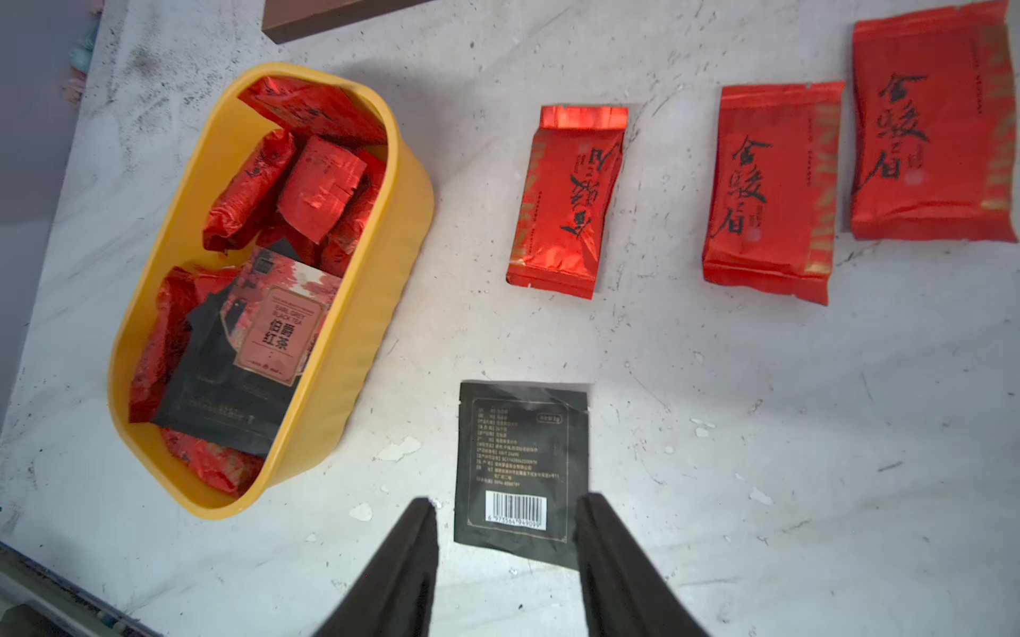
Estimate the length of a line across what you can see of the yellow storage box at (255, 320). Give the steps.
Actual size ≈ 24.1 cm
Edges: (179, 501), (356, 83)
Apparent size = √((356 − 179)² + (501 − 83)²) = 454 px
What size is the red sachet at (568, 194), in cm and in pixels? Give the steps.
Actual size ≈ 10.5 cm
Edges: (550, 290), (586, 106)
Apparent size = √((586 − 550)² + (290 − 106)²) = 187 px
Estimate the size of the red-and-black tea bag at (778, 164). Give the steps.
Actual size ≈ 10.3 cm
Edges: (763, 290), (788, 85)
Apparent size = √((788 − 763)² + (290 − 85)²) = 207 px
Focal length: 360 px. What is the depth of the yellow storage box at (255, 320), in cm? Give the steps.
Depth = focal length × actual size / apparent size = 360 × 24.1 / 454 = 19.1 cm
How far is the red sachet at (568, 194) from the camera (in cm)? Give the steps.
Depth = focal length × actual size / apparent size = 360 × 10.5 / 187 = 20.2 cm
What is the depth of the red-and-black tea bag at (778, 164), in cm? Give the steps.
Depth = focal length × actual size / apparent size = 360 × 10.3 / 207 = 17.9 cm
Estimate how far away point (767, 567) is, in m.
0.169
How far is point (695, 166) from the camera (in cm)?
20.4
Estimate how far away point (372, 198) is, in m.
0.221
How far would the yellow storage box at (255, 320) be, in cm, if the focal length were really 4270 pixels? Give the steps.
Depth = focal length × actual size / apparent size = 4270 × 24.1 / 454 = 226.7 cm
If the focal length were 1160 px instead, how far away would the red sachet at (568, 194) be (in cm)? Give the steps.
Depth = focal length × actual size / apparent size = 1160 × 10.5 / 187 = 65.1 cm
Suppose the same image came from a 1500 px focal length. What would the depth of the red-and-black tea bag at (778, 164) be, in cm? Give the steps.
Depth = focal length × actual size / apparent size = 1500 × 10.3 / 207 = 74.6 cm
